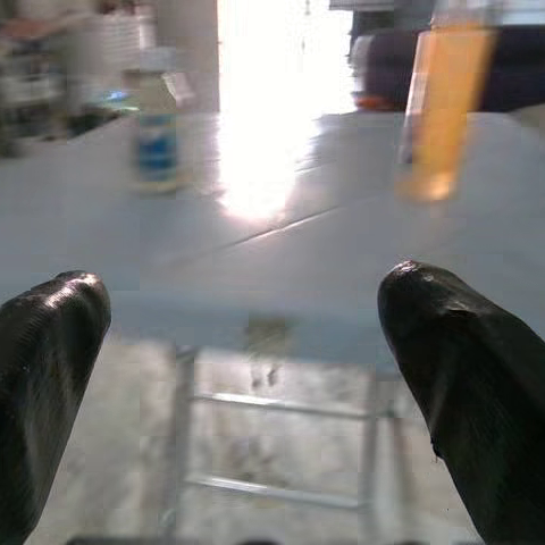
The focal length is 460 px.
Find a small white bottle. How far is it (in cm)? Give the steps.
Pixel: (158, 102)
Endpoints: (155, 48), (157, 192)
Size in the image = √((157 − 155)² + (192 − 48)²) = 144 px
Actual size ≈ 13.5 cm
Depth = focal length × actual size / size in the image = 460 × 13.5 / 144 = 43.1 cm
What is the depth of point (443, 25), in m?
0.388
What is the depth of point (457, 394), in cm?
7.3
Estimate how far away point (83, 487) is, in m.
0.994
